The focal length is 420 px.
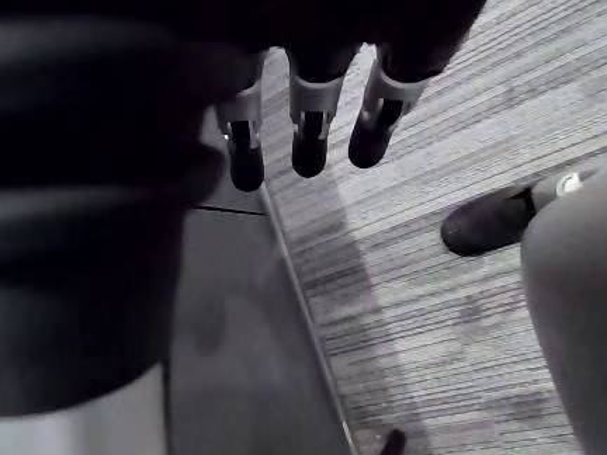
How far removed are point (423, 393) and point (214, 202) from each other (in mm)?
469

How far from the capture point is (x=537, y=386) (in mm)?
607

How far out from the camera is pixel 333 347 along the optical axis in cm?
70.8

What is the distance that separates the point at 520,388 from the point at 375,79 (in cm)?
62.1

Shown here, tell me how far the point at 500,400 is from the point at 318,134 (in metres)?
0.60

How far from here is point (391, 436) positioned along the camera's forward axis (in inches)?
25.55

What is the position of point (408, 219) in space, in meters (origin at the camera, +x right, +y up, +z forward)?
(0.157, 0.010, 0.673)

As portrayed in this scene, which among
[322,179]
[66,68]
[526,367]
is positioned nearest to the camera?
[66,68]

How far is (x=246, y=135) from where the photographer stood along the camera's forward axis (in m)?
0.14

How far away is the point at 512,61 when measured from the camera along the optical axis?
24.69 inches

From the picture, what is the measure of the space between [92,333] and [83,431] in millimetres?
17

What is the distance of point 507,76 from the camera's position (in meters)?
0.63

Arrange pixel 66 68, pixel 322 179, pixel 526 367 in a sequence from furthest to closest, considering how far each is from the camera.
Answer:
pixel 322 179 → pixel 526 367 → pixel 66 68

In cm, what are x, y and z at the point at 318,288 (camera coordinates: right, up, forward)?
(2.4, -10.4, 72.0)

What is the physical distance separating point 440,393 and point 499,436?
0.09 metres

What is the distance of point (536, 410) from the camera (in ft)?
1.99

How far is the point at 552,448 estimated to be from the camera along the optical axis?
596mm

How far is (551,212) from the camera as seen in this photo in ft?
0.80

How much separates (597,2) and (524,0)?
0.274ft

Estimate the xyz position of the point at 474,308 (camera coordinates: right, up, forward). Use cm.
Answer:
(24.4, -11.8, 63.9)

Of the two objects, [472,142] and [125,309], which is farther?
[472,142]

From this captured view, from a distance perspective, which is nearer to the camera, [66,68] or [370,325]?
[66,68]
